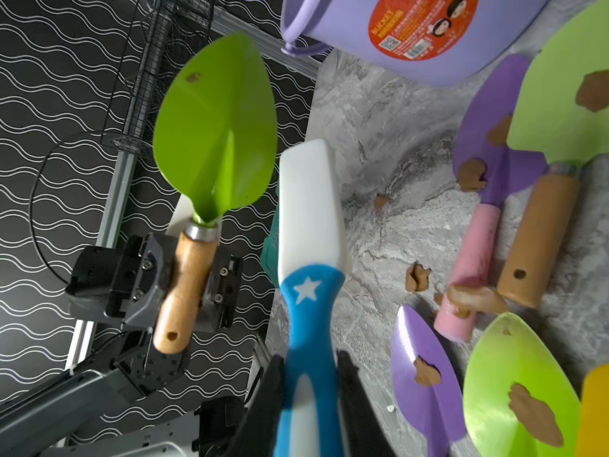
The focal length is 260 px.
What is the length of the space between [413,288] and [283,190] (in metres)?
0.18

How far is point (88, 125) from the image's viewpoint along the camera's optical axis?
0.55 meters

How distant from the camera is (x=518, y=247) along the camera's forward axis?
0.16m

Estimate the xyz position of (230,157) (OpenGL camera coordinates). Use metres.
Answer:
(-0.042, 0.038, -0.146)

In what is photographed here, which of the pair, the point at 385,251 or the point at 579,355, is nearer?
the point at 579,355

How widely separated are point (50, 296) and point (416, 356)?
2.266 ft

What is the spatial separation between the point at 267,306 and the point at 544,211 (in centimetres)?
65.9

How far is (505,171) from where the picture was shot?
202 mm

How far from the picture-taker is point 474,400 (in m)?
0.19

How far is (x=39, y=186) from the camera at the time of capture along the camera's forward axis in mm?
523

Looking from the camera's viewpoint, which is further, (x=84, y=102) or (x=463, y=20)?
(x=84, y=102)

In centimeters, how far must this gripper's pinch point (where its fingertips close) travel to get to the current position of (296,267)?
4.1

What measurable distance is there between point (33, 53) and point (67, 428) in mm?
641

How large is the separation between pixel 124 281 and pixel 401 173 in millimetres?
305

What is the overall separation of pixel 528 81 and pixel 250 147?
0.688 feet

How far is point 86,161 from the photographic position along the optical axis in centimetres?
55.1

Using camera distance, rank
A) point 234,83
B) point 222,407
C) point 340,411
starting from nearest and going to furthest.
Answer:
1. point 340,411
2. point 234,83
3. point 222,407

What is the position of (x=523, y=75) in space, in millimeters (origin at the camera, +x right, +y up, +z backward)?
(169, 110, -191)

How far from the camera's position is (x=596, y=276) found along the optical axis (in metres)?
0.15

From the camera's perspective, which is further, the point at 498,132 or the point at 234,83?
the point at 498,132

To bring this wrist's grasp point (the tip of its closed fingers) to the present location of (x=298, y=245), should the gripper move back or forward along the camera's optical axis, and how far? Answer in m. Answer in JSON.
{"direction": "forward", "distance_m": 0.029}

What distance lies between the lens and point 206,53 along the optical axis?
0.14 metres

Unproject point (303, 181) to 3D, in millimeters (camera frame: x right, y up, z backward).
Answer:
(-1, 25, -145)

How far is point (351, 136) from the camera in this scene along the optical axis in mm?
454

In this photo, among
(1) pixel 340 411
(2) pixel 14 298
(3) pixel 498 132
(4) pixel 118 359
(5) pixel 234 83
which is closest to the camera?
(1) pixel 340 411

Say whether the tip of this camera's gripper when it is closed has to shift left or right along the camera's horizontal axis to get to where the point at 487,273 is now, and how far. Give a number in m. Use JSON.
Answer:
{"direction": "right", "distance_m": 0.131}

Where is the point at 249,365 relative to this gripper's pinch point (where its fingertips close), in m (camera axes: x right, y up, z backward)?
(-0.158, -0.299, -0.615)
